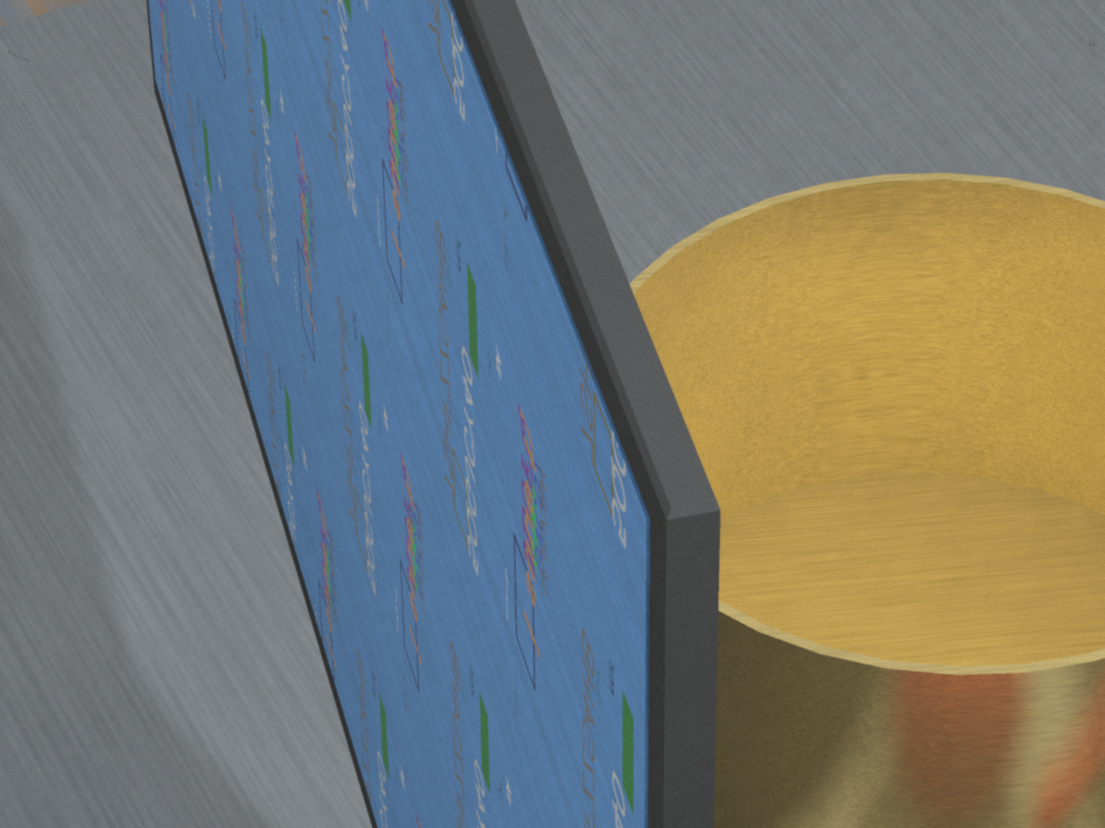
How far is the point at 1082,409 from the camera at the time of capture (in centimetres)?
130.7

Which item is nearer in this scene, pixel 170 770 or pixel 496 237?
pixel 496 237

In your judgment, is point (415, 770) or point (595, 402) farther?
point (415, 770)

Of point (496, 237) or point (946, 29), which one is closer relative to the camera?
point (496, 237)

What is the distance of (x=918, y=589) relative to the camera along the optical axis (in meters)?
1.303

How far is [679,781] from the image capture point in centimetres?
67.2

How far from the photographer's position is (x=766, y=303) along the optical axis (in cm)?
128.3

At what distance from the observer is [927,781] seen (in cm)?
115.1

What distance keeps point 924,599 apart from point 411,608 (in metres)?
0.415

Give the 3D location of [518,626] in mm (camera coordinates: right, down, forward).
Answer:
(-6, 37, 777)

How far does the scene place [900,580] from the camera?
1306mm

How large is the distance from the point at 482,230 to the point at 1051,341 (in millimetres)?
575

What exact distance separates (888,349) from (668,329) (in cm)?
8.2

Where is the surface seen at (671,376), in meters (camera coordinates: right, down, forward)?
(0.034, -0.011, 1.271)

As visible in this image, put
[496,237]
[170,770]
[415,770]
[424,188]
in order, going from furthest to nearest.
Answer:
[170,770]
[415,770]
[424,188]
[496,237]

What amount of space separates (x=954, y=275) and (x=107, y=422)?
0.268 m

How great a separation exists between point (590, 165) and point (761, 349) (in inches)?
7.25

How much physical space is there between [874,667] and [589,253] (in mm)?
464

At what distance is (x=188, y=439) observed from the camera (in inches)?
53.66

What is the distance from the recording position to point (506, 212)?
718 millimetres

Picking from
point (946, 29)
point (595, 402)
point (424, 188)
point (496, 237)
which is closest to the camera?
point (595, 402)

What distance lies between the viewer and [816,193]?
49.78 inches

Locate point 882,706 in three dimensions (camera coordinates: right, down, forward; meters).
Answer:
(0.084, 0.074, 1.134)
